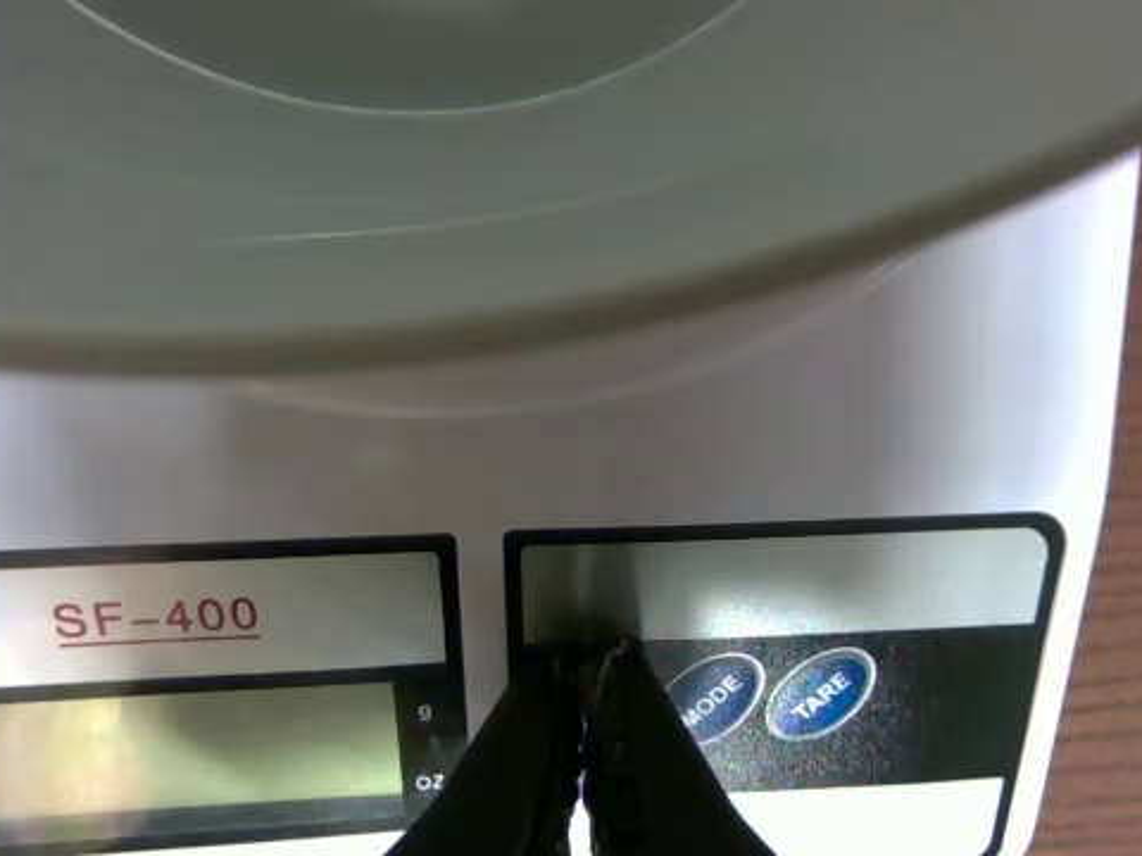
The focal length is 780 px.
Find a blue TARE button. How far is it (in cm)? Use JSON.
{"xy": [819, 697], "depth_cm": 9.7}
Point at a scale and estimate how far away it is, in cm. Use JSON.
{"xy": [643, 369], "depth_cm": 8.3}
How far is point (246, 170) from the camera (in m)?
0.079
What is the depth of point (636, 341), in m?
0.082
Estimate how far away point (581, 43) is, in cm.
8.5
